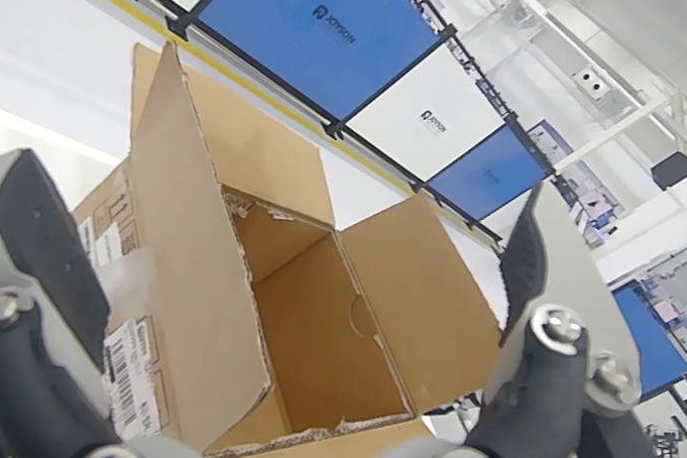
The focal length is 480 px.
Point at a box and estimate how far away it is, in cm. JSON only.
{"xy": [293, 342], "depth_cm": 60.6}
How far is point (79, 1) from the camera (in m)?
2.140
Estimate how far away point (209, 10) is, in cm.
273.0
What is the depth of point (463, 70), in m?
3.692
